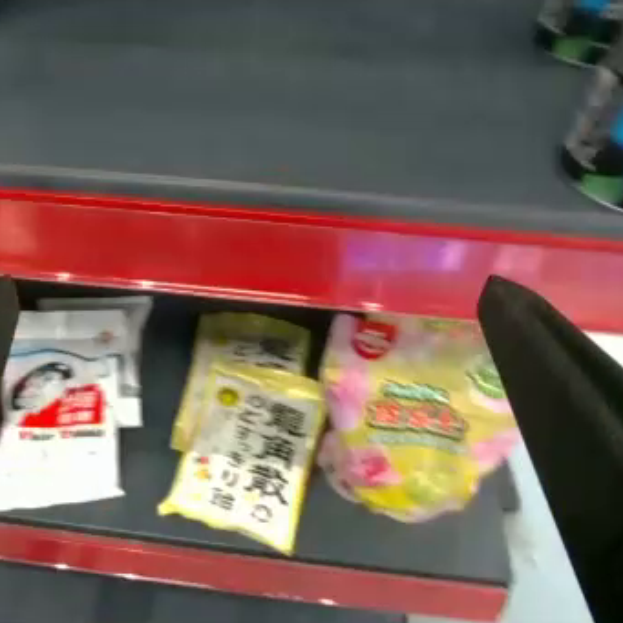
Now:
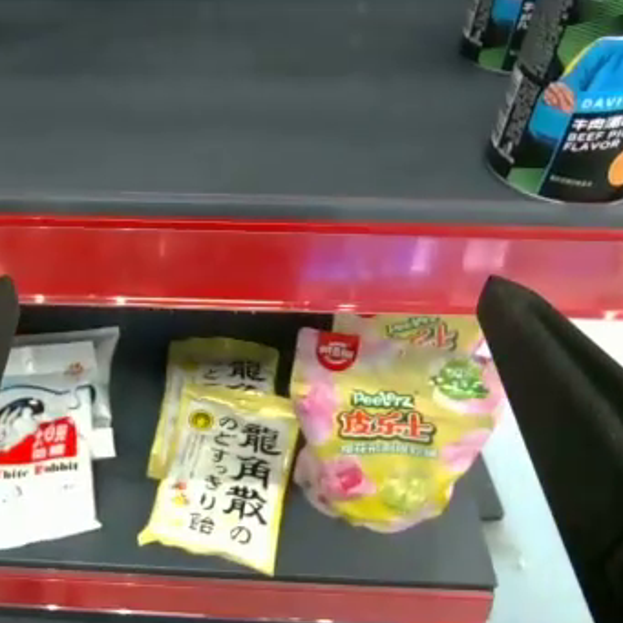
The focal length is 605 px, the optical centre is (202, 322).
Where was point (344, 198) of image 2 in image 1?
[404, 196]
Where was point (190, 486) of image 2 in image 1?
[213, 462]
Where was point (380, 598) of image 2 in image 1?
[395, 586]
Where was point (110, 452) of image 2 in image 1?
[136, 421]
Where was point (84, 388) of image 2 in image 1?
[113, 356]
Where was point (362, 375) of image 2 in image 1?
[397, 366]
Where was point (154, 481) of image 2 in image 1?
[177, 453]
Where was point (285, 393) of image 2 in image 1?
[315, 376]
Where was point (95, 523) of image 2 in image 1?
[118, 490]
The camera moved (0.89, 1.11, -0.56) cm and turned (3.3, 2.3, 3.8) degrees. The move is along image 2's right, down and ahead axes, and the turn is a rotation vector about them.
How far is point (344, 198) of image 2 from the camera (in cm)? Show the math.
Same point in image 1: (404, 196)
Lens distortion: small
Corrected for the turn = (404, 196) rotated by (-3.3, -2.3, -3.8) degrees = (368, 221)
Parallax in x = 368 − 344 = 24 px
Pixels from centre = 368 − 202 = 166 px
Depth = (focal length × move right − pixels from centre × move ahead) / parallax = (605 × 0.89 − 166 × (-0.56)) / 24 = (538.45 − (-92.96)) / 24 = 631.41 / 24 = 26.3 cm
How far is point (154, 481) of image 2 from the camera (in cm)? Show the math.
Same point in image 1: (177, 453)
Lens distortion: small
Corrected for the turn = (177, 453) rotated by (-3.3, -2.3, -3.8) degrees = (162, 493)
Parallax in y = 493 − 481 = 12 px
Pixels from centre = 493 − 322 = 171 px
Depth = (focal length × move down − pixels from centre × move ahead) / parallax = (605 × 1.11 − 171 × (-0.56)) / 12 = (671.55 − (-95.76)) / 12 = 767.31 / 12 = 63.9 cm
